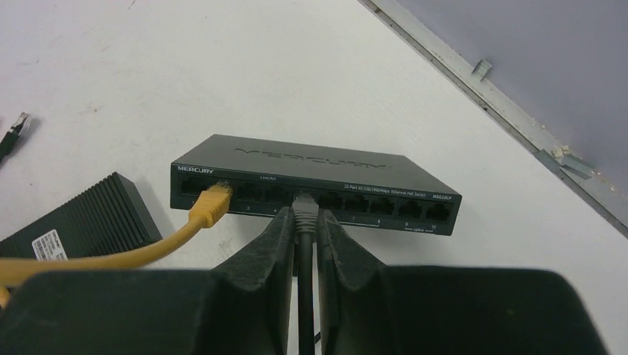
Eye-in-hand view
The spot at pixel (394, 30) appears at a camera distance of 336 mm.
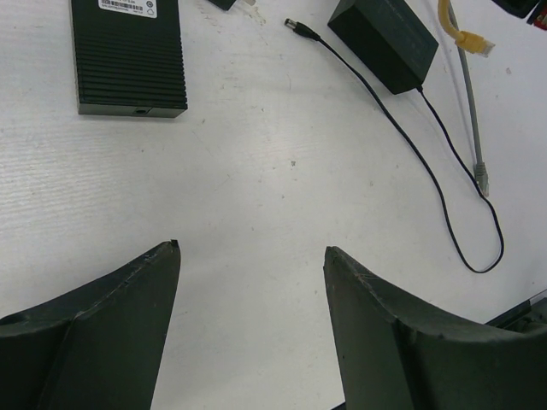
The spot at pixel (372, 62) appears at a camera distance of 368 mm.
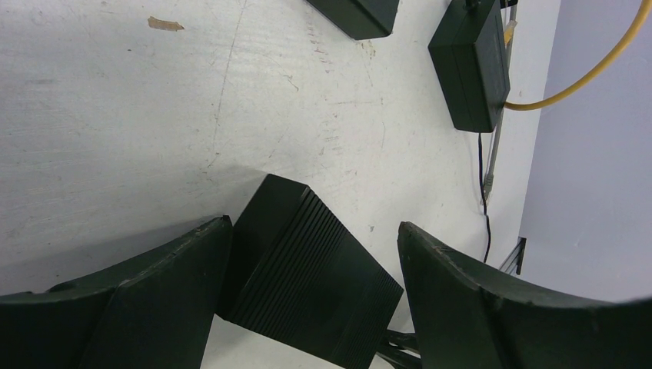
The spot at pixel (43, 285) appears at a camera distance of 106 mm.
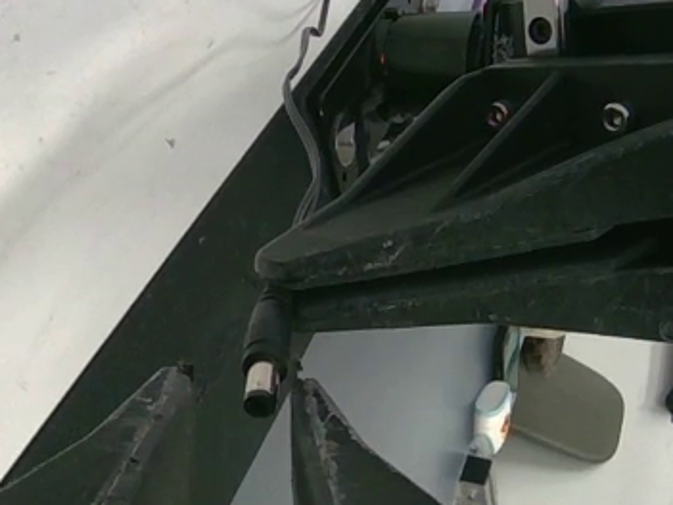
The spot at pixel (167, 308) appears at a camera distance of 344 mm.
